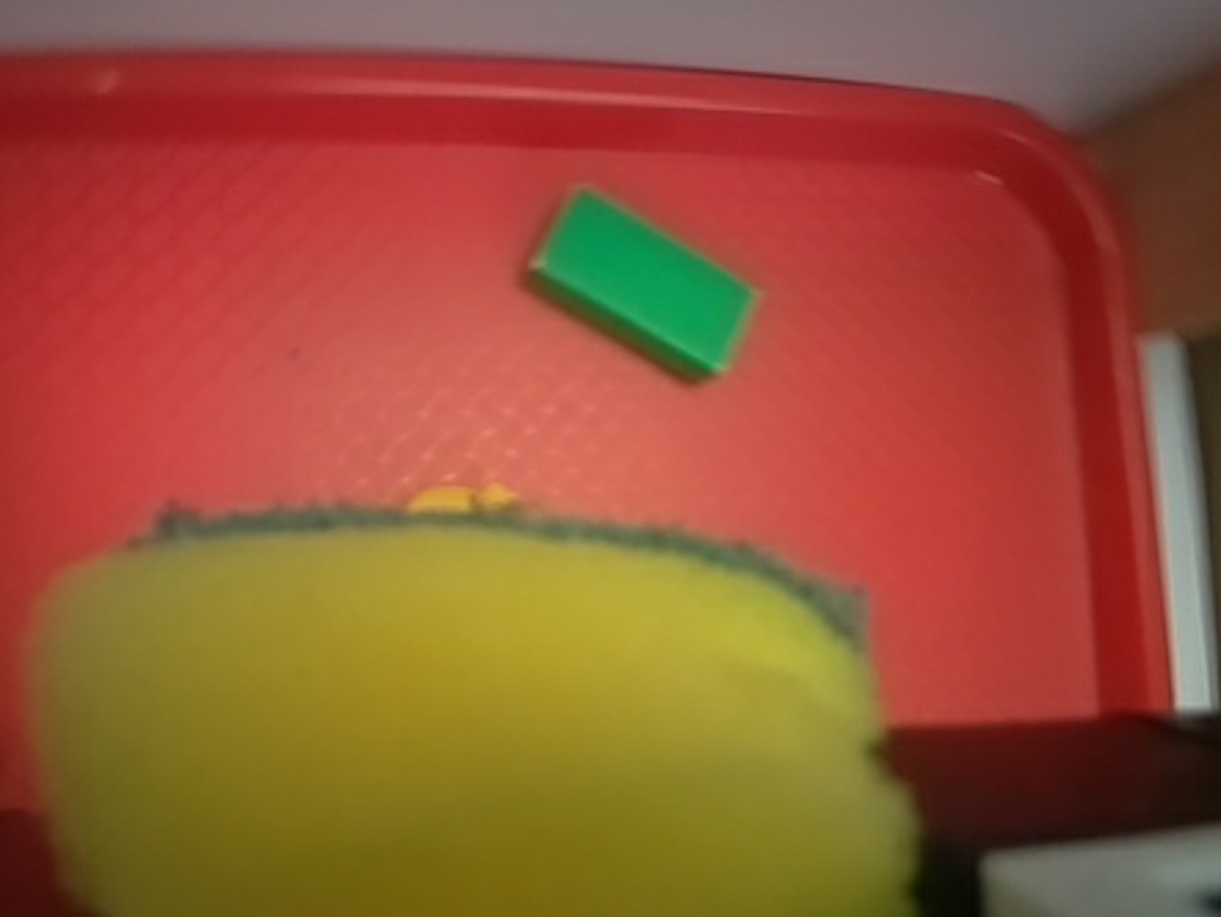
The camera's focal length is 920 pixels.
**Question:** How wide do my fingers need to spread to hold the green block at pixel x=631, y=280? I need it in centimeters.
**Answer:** That'd be about 3.0 cm.

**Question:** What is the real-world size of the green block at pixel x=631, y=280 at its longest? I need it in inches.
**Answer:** Roughly 2.4 in.

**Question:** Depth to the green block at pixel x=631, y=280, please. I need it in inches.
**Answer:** Approximately 9.7 in.

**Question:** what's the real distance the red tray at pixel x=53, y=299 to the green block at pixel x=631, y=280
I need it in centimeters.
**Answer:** It comes to 14.9 cm.

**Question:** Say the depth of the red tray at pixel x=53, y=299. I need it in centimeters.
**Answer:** Estimated at 22.6 cm.

